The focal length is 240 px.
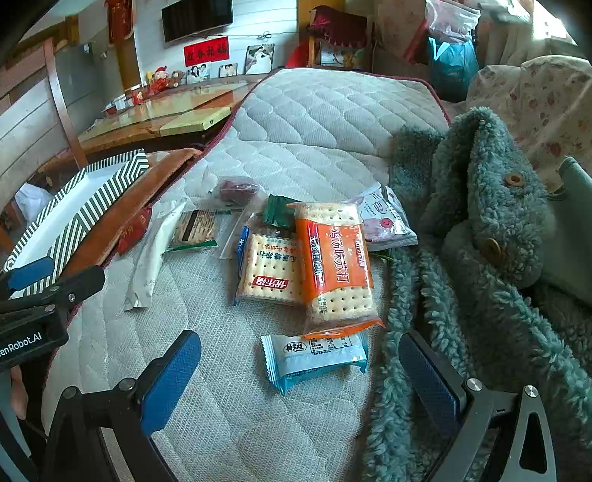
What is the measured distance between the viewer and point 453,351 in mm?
137

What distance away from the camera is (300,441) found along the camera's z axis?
0.133m

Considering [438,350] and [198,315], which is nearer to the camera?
[438,350]

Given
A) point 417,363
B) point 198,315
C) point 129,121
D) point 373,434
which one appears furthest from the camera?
point 129,121

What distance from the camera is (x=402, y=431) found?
4.81 inches

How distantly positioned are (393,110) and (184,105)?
2.525 ft

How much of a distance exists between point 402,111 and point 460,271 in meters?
0.406

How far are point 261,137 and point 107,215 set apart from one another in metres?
0.336

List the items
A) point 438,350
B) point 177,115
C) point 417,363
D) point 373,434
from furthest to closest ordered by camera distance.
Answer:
1. point 177,115
2. point 438,350
3. point 373,434
4. point 417,363

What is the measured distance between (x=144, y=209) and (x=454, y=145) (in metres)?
0.429

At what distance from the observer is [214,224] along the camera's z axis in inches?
9.69

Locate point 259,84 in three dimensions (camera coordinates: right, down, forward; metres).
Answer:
(-0.099, -0.445, 0.560)

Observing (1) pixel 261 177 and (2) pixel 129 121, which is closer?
(1) pixel 261 177

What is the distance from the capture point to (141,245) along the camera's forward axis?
26.7cm

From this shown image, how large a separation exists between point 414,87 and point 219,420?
839mm

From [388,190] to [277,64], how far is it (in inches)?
76.05

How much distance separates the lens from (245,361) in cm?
17.4

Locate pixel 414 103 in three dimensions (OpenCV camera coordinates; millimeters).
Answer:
(284, -342, 458)

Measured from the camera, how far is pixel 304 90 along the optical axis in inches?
19.32

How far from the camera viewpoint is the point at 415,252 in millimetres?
255

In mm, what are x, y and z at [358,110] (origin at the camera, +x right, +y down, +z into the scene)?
(131, -282, 443)

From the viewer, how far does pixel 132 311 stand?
0.196m

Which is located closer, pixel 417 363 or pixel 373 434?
pixel 417 363
